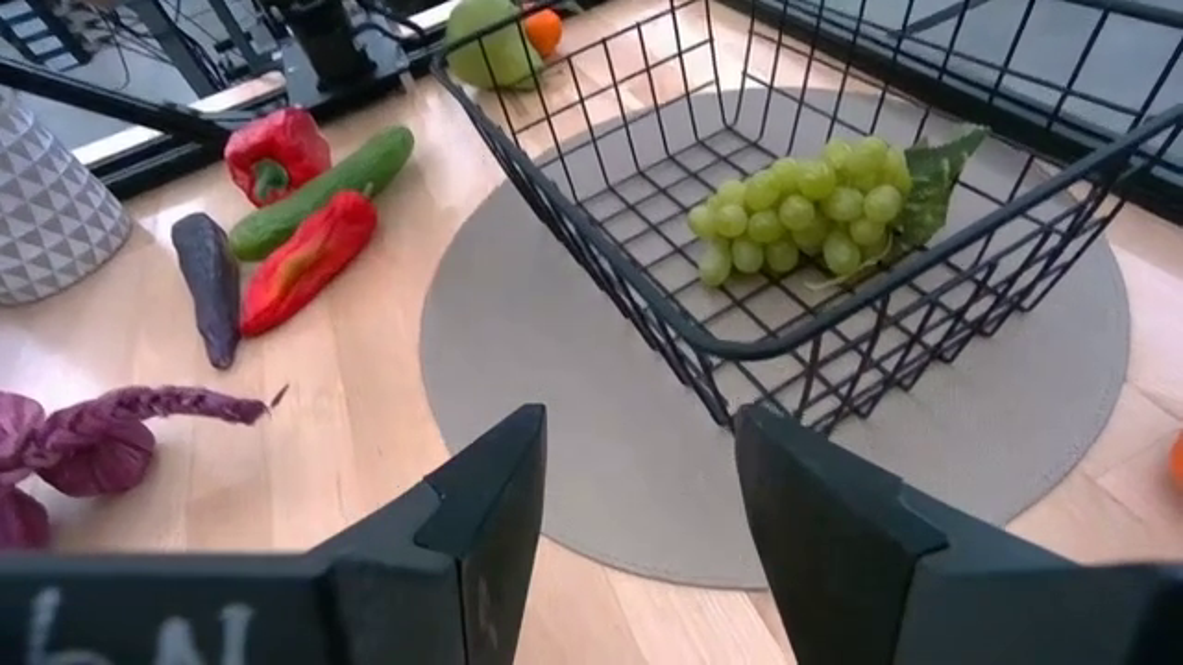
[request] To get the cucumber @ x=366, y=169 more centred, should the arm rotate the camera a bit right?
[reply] no
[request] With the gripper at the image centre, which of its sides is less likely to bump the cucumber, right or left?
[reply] right
